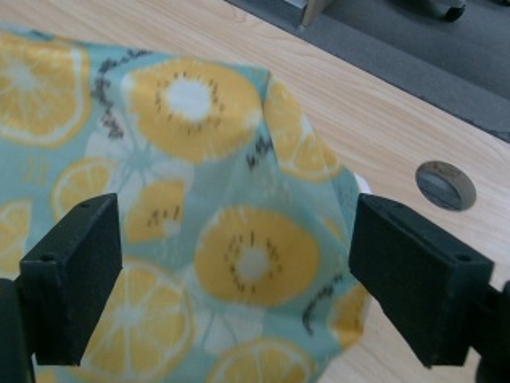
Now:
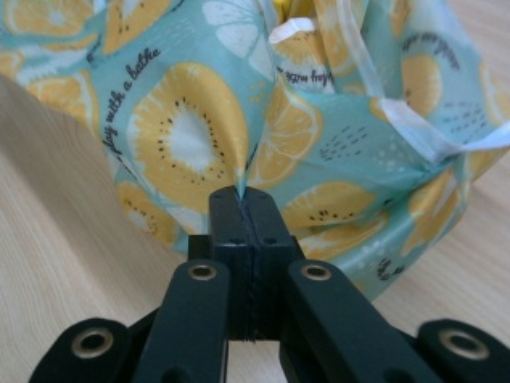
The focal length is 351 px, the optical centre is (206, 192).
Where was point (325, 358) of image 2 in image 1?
on the gripper
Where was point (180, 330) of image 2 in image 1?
on the gripper
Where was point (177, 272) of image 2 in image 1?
on the gripper
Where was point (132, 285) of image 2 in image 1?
out of view
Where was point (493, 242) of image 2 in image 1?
out of view
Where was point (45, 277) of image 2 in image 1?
out of view
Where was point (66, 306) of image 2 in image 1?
out of view
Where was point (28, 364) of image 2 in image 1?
out of view
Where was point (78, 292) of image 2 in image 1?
out of view
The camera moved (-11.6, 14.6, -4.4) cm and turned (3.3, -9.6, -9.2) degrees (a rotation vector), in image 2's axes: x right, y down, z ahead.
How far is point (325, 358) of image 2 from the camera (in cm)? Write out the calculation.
Match in image 1: it moves with the camera, so can't triangulate
Estimated depth ≈ 5.3 cm
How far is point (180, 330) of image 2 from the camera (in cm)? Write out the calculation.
Match in image 1: it moves with the camera, so can't triangulate
Estimated depth ≈ 5.5 cm
